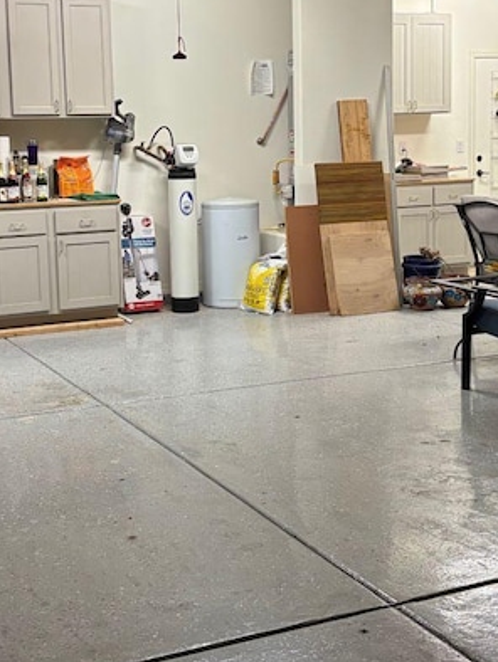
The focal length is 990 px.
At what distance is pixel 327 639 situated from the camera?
295cm

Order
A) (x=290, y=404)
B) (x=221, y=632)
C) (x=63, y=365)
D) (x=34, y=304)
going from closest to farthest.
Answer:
(x=221, y=632) < (x=290, y=404) < (x=63, y=365) < (x=34, y=304)

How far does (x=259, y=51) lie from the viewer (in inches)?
351

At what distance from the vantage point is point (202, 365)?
254 inches

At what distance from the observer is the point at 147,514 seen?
3.91 metres

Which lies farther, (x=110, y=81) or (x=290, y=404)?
(x=110, y=81)

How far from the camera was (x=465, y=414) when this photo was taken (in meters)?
5.18

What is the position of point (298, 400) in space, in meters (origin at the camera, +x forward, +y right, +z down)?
(5.54, 0.27, 0.38)

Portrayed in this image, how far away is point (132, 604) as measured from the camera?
3.18 m

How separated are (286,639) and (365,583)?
448mm

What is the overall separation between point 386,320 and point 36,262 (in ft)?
9.12

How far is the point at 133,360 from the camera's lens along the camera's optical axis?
666 cm

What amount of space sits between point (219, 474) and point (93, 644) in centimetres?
148

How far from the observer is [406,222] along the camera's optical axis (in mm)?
8736

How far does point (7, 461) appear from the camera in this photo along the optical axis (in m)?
4.57

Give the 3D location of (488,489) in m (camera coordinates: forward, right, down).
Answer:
(4.11, 0.97, 0.64)

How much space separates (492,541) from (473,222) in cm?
268

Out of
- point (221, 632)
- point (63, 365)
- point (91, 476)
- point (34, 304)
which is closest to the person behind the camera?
point (221, 632)

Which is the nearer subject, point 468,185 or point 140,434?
point 140,434

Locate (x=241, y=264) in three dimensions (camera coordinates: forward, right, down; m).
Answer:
(8.55, -0.07, -0.58)

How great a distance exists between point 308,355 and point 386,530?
2984mm

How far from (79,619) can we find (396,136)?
24.9ft

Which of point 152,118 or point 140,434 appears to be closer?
point 140,434
